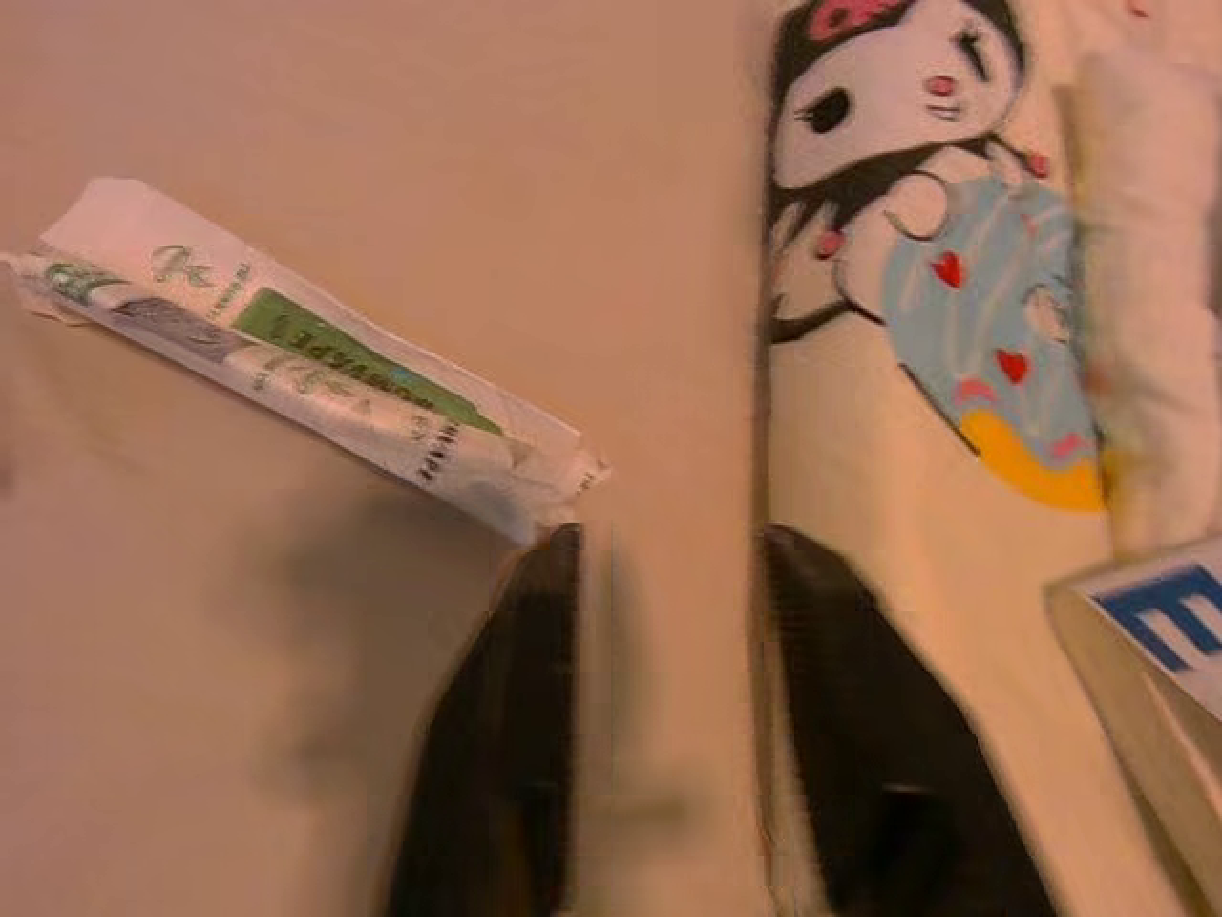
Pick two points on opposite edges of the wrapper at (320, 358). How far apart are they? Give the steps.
Actual size ≈ 15.6 cm
Edge pixels: (48, 227), (588, 488)
Apparent size = √((588 − 48)² + (488 − 227)²) = 600 px
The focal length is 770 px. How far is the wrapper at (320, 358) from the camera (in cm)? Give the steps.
Distance from the camera = focal length × actual size / apparent size = 770 × 15.6 / 600 = 20.0 cm
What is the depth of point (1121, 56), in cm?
29.4
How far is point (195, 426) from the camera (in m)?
0.197
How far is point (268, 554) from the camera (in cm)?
19.1
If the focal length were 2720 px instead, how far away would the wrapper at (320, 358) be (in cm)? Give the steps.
Distance from the camera = focal length × actual size / apparent size = 2720 × 15.6 / 600 = 70.7 cm
